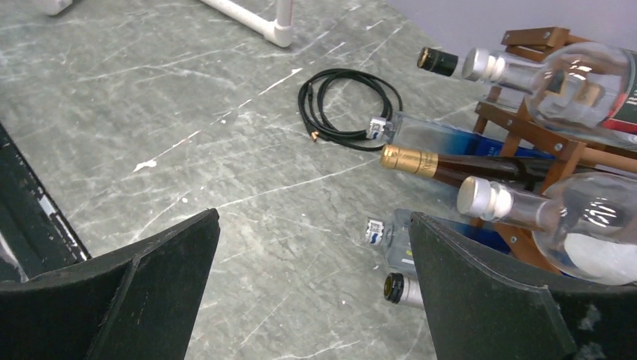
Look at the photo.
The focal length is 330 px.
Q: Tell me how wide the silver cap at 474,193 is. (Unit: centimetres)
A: Around 2.7 centimetres across.
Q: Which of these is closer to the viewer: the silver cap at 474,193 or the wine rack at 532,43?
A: Going with the silver cap.
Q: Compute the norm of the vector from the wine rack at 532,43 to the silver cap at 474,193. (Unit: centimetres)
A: approx 26.8 centimetres
